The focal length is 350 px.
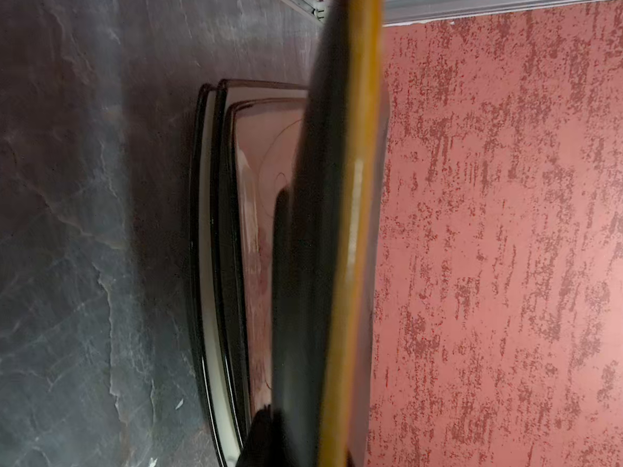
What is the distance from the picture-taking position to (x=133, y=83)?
154mm

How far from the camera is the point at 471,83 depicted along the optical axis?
0.458 m

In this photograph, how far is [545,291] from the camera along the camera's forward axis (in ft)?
1.589

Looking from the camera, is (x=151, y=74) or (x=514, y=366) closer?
(x=151, y=74)

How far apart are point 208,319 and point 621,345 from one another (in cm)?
52.9

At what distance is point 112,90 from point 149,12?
0.042 metres

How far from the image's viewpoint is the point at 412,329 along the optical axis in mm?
564

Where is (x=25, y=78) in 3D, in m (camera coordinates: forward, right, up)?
(0.113, -0.096, 0.049)

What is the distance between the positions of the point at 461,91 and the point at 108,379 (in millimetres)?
477

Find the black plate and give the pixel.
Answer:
(355, 239)

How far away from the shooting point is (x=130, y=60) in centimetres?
15.1

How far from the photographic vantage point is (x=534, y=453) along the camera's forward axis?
54.0 centimetres

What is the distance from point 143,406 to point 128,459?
0.075 ft

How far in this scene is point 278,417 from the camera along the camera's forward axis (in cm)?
7.1

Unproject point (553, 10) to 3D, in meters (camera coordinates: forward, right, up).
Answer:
(0.413, 0.273, 0.238)

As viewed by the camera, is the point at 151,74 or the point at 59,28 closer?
the point at 59,28

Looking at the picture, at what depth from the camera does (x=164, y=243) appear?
18.1 centimetres

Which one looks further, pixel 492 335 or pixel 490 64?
pixel 492 335
